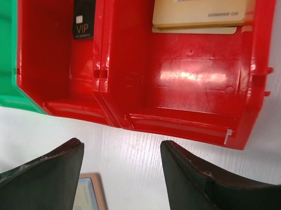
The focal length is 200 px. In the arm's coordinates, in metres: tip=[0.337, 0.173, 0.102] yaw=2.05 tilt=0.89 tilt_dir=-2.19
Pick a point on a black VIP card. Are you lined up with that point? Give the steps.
Black VIP card: at (84, 20)
Where the gripper would land, going straight down: (150, 131)
Error right in the image ≈ -0.105 m
Error up in the image ≈ 0.136 m
Image right, in the arm's axes = (cos(yaw), sin(yaw)) = (cos(2.05), sin(2.05)) = (-0.461, 0.887)
Image up, in the arm's axes = (-sin(yaw), cos(yaw)) = (-0.887, -0.461)
Move = error right × image right + error up × image up = -0.105 × (-0.461, 0.887) + 0.136 × (-0.887, -0.461) = (-0.072, -0.156) m
Goal = tip + move = (0.337, 0.173) + (-0.072, -0.156) = (0.265, 0.017) m
Length of the move = √((-0.072)² + (-0.156)²) = 0.172 m
Lined up (within 0.02 m)? 0.172 ≥ 0.02, so no
